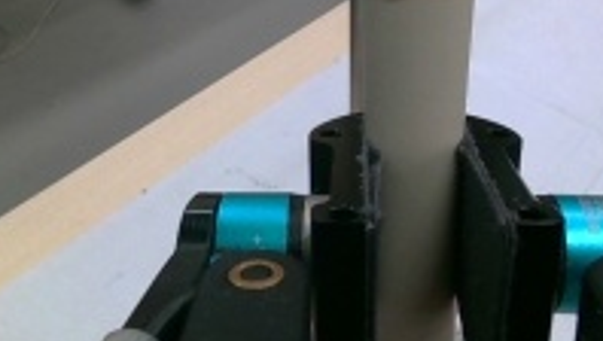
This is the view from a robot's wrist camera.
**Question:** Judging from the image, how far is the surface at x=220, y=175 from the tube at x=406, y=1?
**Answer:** 402 mm.

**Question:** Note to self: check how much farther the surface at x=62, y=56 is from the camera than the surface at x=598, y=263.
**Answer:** 1575 mm.

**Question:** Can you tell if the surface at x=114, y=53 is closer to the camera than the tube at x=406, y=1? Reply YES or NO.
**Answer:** NO.

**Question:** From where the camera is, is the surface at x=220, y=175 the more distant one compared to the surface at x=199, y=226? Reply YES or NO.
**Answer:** YES.

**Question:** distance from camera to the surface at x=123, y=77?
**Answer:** 1579 mm.

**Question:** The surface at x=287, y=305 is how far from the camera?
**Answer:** 67 mm.

